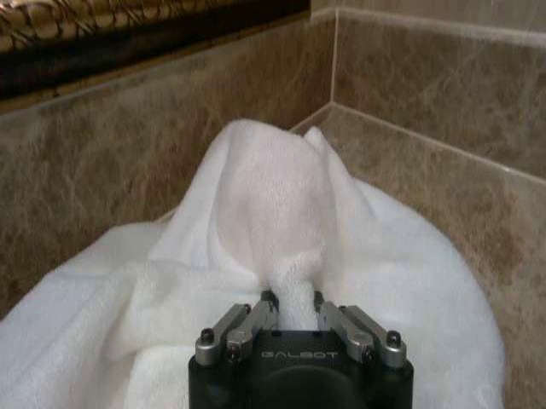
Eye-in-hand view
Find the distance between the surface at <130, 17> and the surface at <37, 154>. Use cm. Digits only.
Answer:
11.3
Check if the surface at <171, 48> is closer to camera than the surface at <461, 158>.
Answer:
yes
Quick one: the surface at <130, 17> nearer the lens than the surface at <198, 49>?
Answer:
yes
